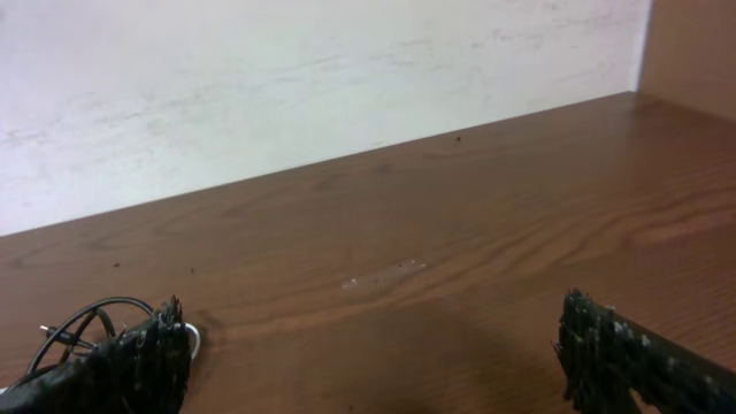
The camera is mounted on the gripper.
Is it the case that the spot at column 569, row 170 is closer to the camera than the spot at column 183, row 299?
No.

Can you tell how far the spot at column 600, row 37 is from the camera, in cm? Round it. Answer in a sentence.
From the viewpoint of this photo, the spot at column 600, row 37 is 60 centimetres away.

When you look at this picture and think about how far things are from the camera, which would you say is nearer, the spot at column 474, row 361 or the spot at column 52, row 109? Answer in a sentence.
Between the spot at column 474, row 361 and the spot at column 52, row 109, the lens is nearest to the spot at column 474, row 361.

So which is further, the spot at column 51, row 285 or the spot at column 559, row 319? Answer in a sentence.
Checking the spot at column 51, row 285 against the spot at column 559, row 319, the farther from the camera turns out to be the spot at column 51, row 285.

